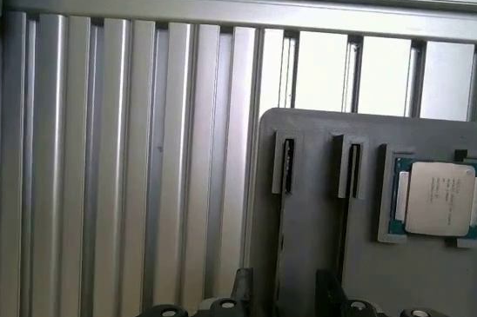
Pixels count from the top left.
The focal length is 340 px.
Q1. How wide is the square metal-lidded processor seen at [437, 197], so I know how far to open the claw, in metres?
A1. 0.038

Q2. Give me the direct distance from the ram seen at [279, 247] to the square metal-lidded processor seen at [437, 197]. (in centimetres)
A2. 9.6

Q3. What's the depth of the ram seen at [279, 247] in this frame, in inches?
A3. 8.2

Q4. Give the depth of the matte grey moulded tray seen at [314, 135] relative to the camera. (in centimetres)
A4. 20.8

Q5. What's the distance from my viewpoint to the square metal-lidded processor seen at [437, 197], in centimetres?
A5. 19.5

